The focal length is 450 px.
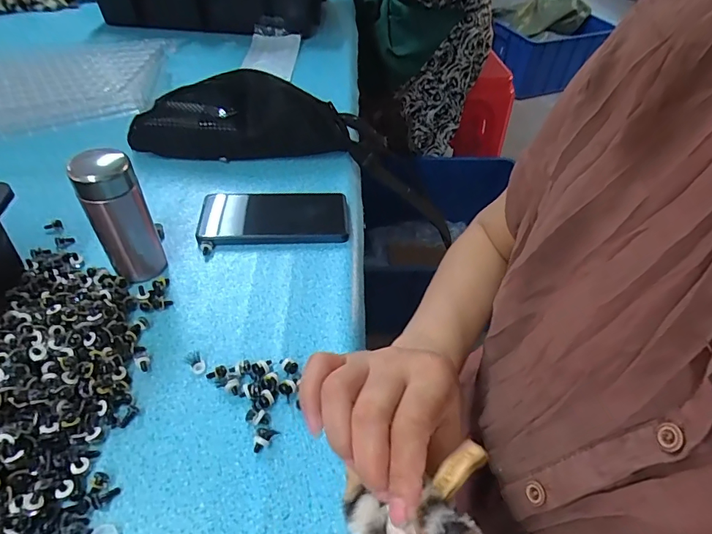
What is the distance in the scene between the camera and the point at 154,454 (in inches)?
13.33

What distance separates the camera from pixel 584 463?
233 millimetres

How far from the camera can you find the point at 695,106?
0.22 meters

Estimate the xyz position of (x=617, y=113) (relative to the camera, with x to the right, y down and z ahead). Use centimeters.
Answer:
(14.5, -8.5, 24.9)

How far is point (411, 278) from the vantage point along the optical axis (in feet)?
3.80

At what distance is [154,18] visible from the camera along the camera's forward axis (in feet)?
2.80

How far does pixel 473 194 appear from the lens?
5.442 ft

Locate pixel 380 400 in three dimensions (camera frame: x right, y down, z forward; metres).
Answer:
(0.012, 0.068, 0.228)

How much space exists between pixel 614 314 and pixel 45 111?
0.63 metres

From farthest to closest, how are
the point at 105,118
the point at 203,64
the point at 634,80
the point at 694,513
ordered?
the point at 203,64 > the point at 105,118 > the point at 634,80 > the point at 694,513

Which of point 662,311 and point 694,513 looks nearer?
point 694,513

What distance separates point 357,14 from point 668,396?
54.35 inches

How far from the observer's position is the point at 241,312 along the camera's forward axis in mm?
435

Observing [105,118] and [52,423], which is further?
[105,118]

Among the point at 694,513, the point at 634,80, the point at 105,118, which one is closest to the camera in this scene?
the point at 694,513

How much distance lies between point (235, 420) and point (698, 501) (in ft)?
0.97

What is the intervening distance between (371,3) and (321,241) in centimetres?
120.4

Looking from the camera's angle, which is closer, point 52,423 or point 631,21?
point 631,21

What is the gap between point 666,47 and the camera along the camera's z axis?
0.22m

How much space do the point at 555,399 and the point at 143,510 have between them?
28.4 centimetres

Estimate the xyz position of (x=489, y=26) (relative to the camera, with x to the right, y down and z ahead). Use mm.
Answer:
(395, -712, 1331)

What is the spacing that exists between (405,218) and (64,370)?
4.594ft

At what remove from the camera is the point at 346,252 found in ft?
1.65
